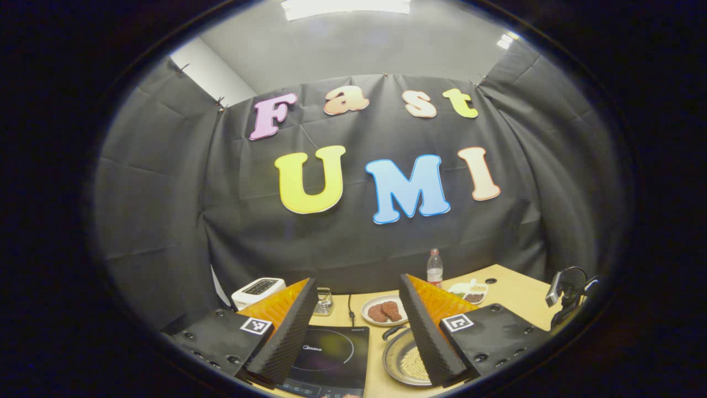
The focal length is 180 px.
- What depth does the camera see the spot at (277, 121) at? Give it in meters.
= 0.898
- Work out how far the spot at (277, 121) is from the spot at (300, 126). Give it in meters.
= 0.177
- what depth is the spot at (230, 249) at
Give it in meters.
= 0.762
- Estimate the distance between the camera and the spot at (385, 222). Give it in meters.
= 0.773
